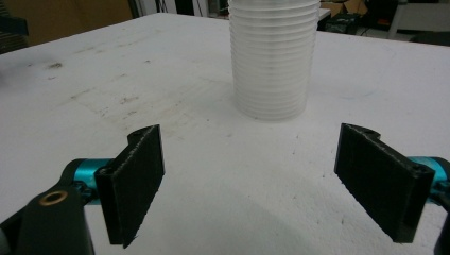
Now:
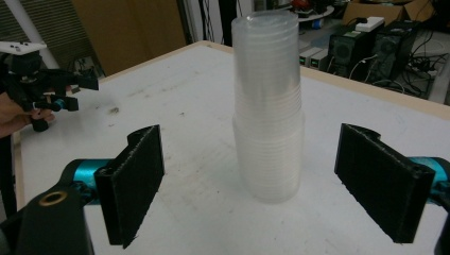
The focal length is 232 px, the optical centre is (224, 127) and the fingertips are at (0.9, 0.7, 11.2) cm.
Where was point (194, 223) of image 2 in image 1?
[183, 152]
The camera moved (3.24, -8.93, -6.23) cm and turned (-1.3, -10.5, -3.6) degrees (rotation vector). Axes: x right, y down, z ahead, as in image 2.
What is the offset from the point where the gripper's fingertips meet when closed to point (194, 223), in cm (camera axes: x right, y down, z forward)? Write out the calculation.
In image 1: (183, 152)
Lens distortion: small
With the camera's turn undone = (183, 152) rotated by (1.3, 10.5, 3.6) degrees = (225, 145)
Disparity in y = 145 − 223 = -78 px
Pixels from centre = 145 − 127 = 18 px
Depth = (focal length × move down − pixels from centre × move ahead) ÷ disparity = (232 × (-8.93) − 18 × (-6.23)) ÷ (-78) = (-2071.76 − (-112.14)) ÷ (-78) = -1959.62 ÷ (-78) = 25.1 cm
Right of the camera = (x − centre x) × depth ÷ focal length = (194 − 224) × 25.1 ÷ 232 = -3.2 cm
Down from the camera = (y − centre y) × depth ÷ focal length = (223 − 127) × 25.1 ÷ 232 = 10.4 cm
From the fingertips = (right, down, depth) − fingertips = (-3.2, 10.4, 25.1) − (0.9, 0.7, 11.2) = (-4.1, 9.7, 13.9) cm
Would the fingertips close on that exact spot? no
